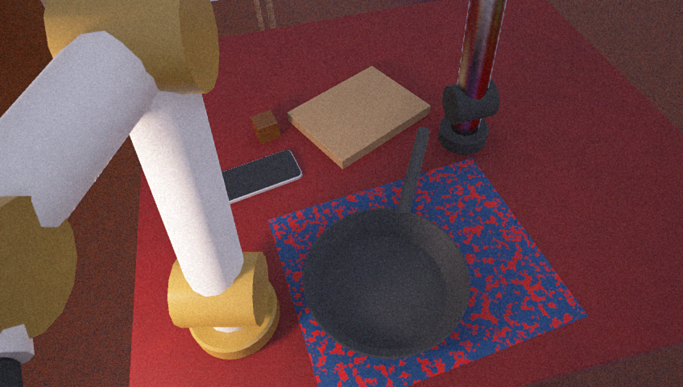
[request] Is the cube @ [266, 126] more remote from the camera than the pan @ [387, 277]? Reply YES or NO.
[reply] YES.
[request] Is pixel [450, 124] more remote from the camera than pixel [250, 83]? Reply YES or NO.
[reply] NO.
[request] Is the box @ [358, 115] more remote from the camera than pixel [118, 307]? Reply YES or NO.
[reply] NO.
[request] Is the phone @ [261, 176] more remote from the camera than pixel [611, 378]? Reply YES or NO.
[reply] NO.
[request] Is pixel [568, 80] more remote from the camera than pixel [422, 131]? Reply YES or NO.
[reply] YES.
